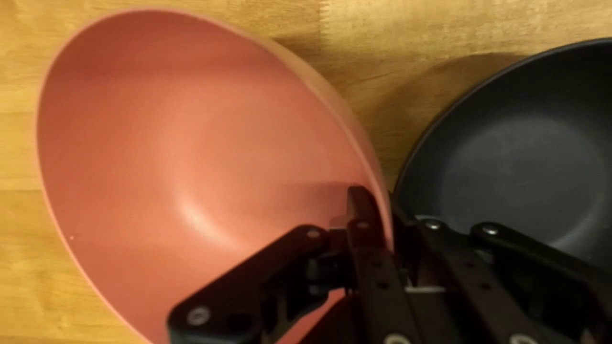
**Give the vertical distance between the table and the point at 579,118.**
Roughly 2.1 centimeters.

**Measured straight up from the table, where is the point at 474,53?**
Roughly 0.0 centimeters.

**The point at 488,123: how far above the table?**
Roughly 1.8 centimeters.

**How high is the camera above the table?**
Roughly 23.0 centimeters.

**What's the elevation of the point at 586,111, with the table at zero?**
Roughly 2.4 centimeters.

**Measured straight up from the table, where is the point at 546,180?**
Roughly 1.6 centimeters.

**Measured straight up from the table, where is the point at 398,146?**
Roughly 0.0 centimeters.

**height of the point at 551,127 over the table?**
Roughly 1.6 centimeters.

